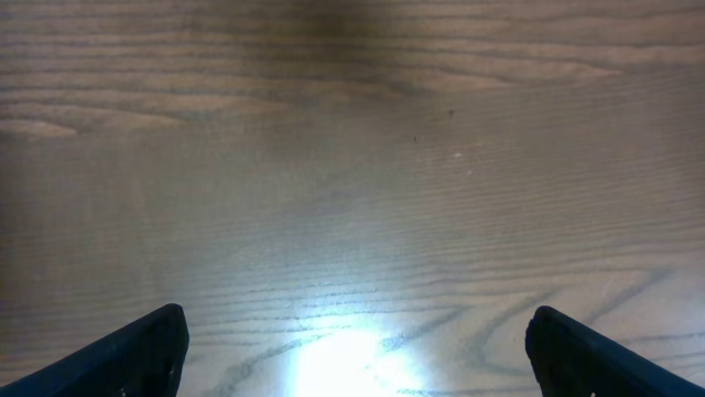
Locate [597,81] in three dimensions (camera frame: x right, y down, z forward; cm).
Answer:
(21.3, -10.4, 31.1)

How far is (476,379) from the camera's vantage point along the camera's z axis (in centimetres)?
30.4

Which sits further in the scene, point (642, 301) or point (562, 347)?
point (642, 301)

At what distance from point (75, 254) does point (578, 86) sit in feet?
1.404

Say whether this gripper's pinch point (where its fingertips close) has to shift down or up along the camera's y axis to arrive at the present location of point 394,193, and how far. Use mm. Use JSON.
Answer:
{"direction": "up", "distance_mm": 39}

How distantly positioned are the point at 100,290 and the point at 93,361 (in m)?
0.248

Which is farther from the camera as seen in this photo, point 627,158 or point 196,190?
point 627,158

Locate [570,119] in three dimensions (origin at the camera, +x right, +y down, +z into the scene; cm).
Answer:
(18.7, -6.9, 30.9)

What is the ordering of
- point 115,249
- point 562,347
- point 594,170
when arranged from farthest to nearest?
point 594,170 > point 115,249 > point 562,347

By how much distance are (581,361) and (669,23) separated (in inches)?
15.30

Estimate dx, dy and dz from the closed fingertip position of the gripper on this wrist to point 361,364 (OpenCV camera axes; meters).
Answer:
(0.006, 0.101, 0.196)

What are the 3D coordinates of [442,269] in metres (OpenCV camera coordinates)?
(0.072, 0.058, 0.298)

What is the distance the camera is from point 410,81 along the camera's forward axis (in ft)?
0.953

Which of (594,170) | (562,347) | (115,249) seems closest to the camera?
(562,347)

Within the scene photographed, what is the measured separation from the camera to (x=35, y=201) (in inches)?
10.17

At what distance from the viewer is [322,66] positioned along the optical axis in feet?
0.924

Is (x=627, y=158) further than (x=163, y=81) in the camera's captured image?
Yes

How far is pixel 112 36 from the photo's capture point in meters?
0.262

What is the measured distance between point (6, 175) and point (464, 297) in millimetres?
360

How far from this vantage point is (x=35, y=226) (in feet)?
0.848

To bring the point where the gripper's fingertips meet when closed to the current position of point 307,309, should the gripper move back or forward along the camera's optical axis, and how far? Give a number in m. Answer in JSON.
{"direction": "forward", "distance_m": 0.189}

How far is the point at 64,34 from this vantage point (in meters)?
0.258

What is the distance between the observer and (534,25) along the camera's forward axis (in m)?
0.303

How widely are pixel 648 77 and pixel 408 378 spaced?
0.339 metres

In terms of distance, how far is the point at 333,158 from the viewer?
0.932 ft

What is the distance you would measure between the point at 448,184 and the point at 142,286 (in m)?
0.252

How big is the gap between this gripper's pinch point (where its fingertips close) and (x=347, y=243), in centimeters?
19.2
